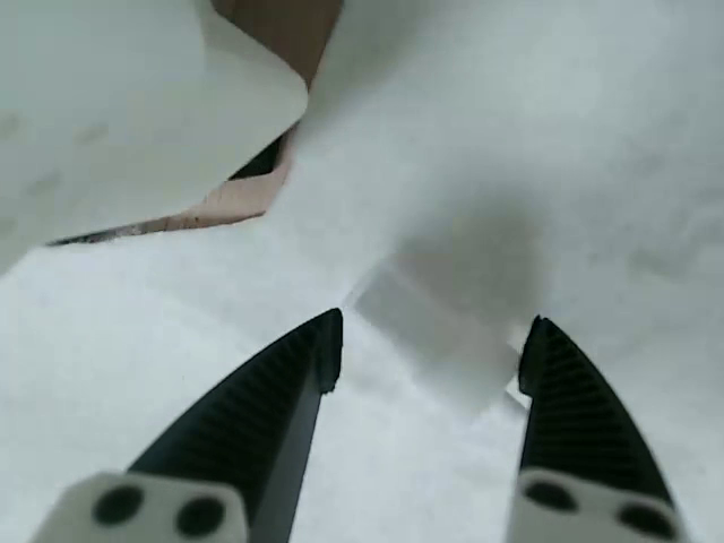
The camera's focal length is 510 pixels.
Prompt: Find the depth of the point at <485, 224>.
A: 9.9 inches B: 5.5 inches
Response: B: 5.5 inches

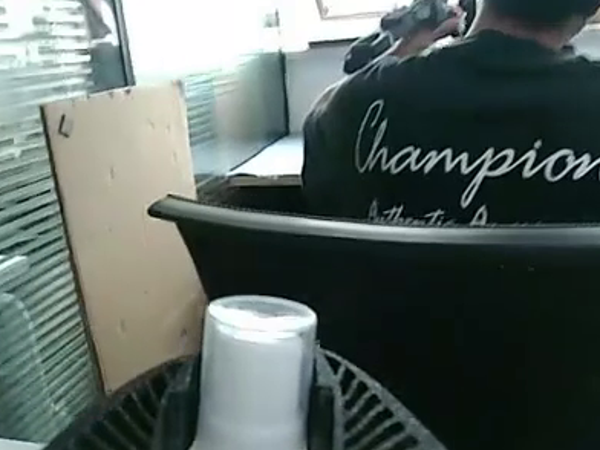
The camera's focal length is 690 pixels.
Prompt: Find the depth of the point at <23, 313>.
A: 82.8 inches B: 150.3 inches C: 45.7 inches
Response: C: 45.7 inches

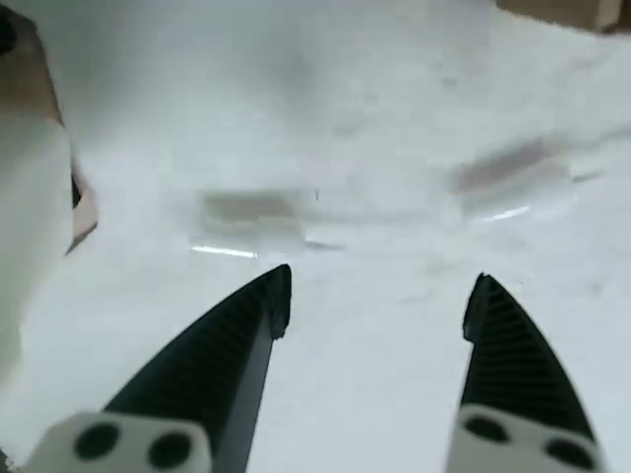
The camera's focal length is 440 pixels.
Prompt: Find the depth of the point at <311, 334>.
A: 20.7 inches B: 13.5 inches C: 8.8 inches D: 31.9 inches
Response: C: 8.8 inches

